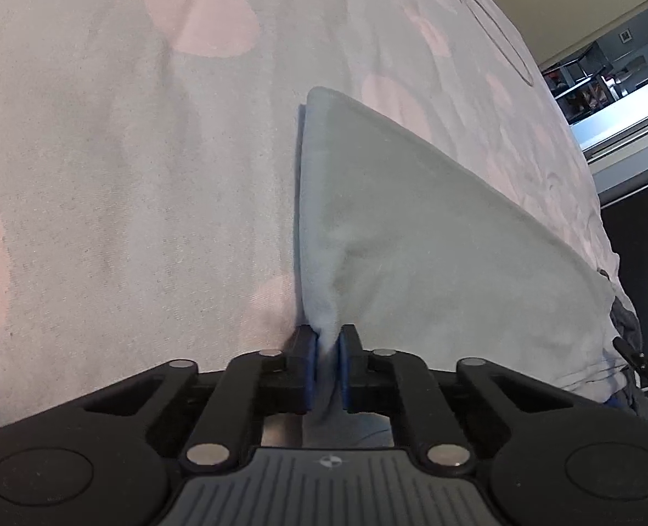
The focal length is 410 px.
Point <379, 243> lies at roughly 19.1 cm from the camera.
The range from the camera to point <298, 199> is 17.8 cm.
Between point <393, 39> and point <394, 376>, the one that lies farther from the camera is point <393, 39>.
